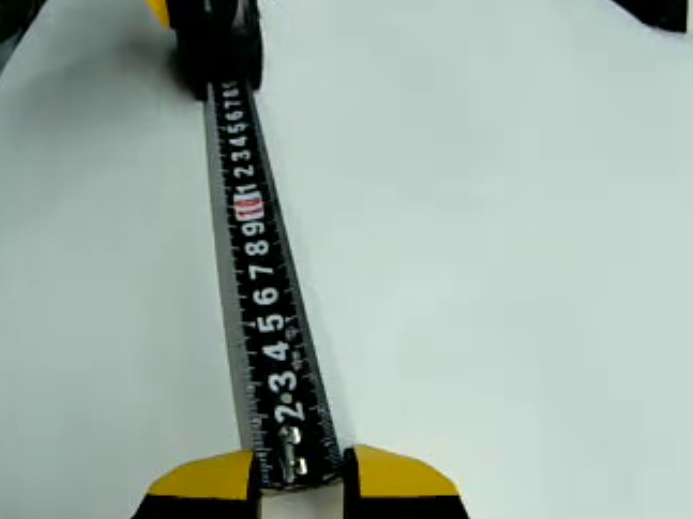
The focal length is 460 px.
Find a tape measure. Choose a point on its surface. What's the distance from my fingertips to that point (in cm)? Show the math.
Where the fingertips would meet: pixel (316, 433), depth ≈ 12.5 cm
Tape measure: pixel (277, 372), depth ≈ 13.1 cm
Forward = object depth - fingertip depth = 13.1 - 12.5 = 0.6 cm
Right of the fingertips ≈ -1.2 cm
Down from the fingertips ≈ -1.8 cm
Straight-line distance = √(forward² + right² + down²) = √(0.6² + (-1.2)² + (-1.8)²) = 2.2 cm
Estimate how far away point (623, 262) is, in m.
0.162
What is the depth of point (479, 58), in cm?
25.5
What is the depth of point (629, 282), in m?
0.157
